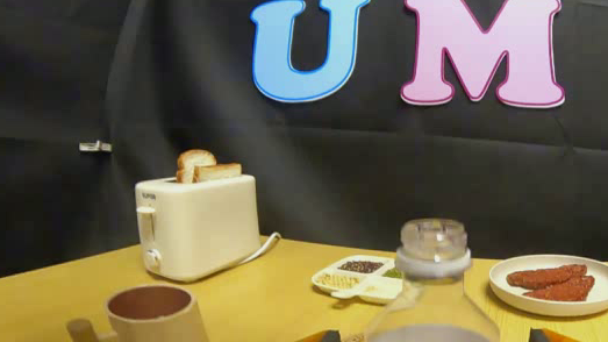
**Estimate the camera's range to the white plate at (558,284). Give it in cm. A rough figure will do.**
38

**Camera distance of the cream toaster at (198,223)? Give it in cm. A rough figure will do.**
57

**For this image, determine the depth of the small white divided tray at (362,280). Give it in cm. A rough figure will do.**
47

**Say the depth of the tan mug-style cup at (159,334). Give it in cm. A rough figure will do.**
22

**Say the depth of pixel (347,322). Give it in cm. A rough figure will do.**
37

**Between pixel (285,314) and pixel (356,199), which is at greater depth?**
pixel (356,199)

